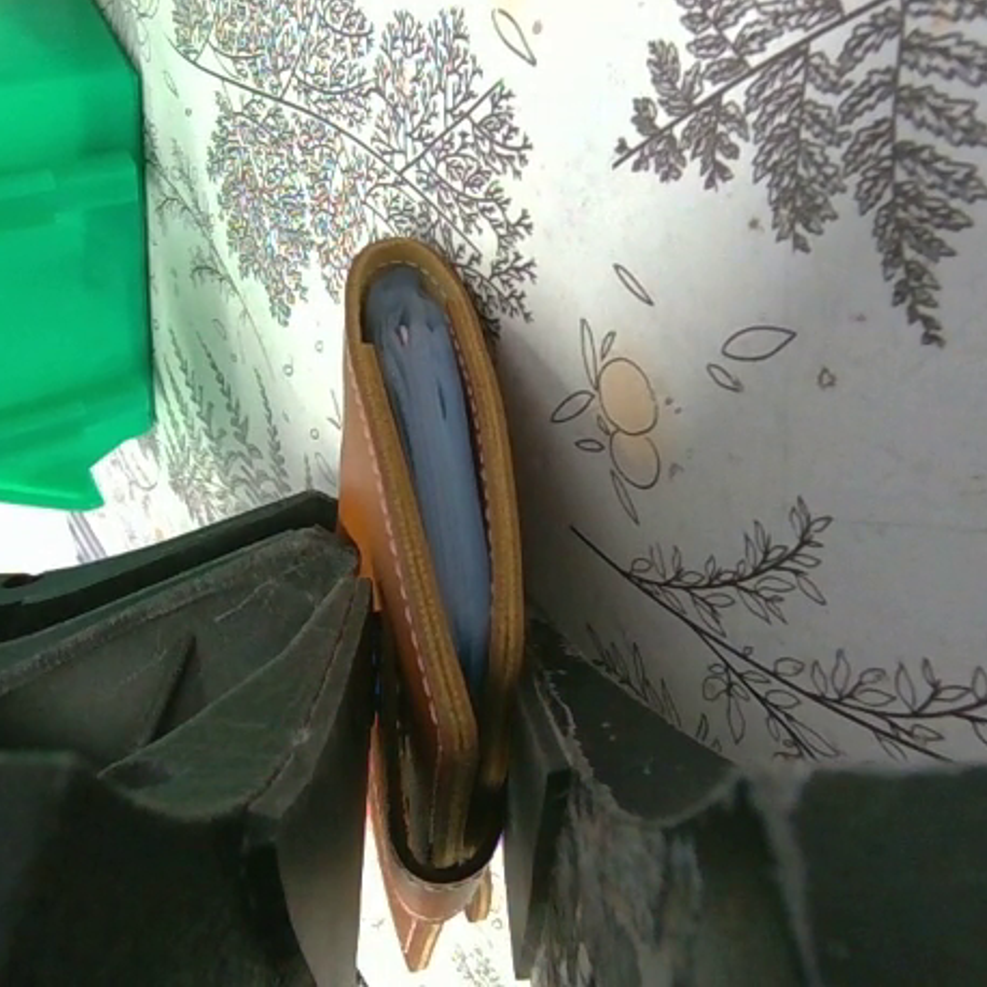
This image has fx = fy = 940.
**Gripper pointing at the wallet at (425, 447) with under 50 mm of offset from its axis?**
yes

